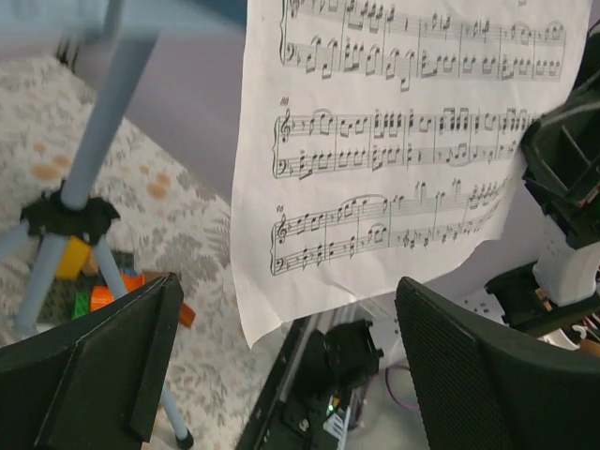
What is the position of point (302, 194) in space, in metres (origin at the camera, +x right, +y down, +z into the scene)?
(0.001, -0.012, 0.164)

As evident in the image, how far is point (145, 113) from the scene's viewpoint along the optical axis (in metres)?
0.87

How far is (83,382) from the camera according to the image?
0.263ft

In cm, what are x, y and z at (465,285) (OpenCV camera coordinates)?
(33.9, 12.5, 83.2)

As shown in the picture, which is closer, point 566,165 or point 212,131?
point 566,165

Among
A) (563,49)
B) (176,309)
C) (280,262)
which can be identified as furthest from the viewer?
(563,49)

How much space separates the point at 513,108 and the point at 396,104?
0.08m

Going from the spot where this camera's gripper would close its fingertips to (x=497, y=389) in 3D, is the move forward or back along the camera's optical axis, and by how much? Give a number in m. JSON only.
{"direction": "back", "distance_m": 0.073}

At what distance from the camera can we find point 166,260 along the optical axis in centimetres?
65.0

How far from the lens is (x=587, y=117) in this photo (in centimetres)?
25.0

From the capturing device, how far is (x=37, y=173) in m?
0.60

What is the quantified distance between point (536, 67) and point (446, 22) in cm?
6.9

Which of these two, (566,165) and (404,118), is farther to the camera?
(566,165)

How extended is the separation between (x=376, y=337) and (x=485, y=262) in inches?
13.00

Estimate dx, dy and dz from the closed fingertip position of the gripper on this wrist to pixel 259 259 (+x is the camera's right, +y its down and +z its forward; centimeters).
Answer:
(-1.1, -0.7, 1.3)

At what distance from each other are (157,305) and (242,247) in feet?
0.14

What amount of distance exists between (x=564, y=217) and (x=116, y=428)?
17.31 inches

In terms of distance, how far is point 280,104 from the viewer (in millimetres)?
149

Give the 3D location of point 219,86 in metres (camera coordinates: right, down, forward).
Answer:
(-0.161, -0.276, 0.804)

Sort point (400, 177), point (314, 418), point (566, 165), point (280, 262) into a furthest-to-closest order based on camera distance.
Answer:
point (314, 418) → point (566, 165) → point (400, 177) → point (280, 262)

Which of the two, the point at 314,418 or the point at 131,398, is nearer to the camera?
the point at 131,398

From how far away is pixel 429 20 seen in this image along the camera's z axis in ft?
0.56

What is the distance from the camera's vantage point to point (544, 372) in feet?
0.20

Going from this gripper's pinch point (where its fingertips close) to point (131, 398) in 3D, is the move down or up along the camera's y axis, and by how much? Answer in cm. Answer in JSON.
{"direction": "down", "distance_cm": 2.5}

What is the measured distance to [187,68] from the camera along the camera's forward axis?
804 mm

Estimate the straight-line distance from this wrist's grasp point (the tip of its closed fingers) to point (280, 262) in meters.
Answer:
0.02

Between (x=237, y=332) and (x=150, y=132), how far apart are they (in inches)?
19.94
